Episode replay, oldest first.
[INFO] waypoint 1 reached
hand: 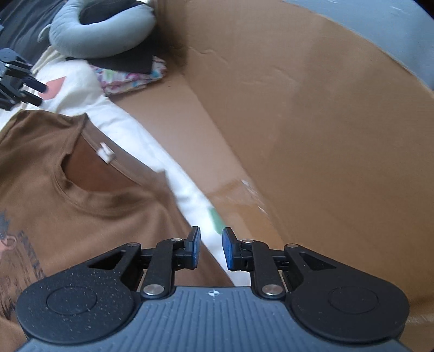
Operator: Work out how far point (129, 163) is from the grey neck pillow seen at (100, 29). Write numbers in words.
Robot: three hundred eleven millimetres
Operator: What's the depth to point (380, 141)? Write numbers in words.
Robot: ninety-two millimetres
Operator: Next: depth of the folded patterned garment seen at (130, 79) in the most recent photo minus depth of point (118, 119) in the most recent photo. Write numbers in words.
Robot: sixty-three millimetres
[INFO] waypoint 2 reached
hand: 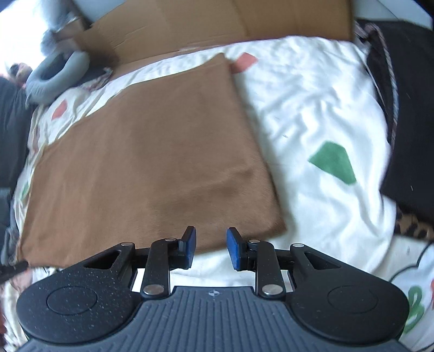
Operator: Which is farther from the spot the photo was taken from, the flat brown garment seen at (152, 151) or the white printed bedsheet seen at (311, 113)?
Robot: the flat brown garment
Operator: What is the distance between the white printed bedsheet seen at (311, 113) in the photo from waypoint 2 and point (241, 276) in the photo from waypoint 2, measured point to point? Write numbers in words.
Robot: two hundred nine millimetres
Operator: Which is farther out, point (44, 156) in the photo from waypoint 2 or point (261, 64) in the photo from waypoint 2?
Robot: point (44, 156) in the photo from waypoint 2
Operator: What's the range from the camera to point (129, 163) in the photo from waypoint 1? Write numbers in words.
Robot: two hundred thirty-nine millimetres
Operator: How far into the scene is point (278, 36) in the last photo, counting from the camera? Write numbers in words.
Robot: three hundred forty-three millimetres
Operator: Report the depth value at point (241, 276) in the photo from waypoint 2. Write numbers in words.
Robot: one hundred sixty-eight millimetres
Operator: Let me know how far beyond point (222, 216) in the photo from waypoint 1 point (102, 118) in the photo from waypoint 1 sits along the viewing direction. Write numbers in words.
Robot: forty-three millimetres
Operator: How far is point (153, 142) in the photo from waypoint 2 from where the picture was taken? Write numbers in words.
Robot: two hundred eighty-six millimetres
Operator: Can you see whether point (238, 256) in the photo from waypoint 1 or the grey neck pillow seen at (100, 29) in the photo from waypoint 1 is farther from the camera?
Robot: the grey neck pillow seen at (100, 29) in the photo from waypoint 1
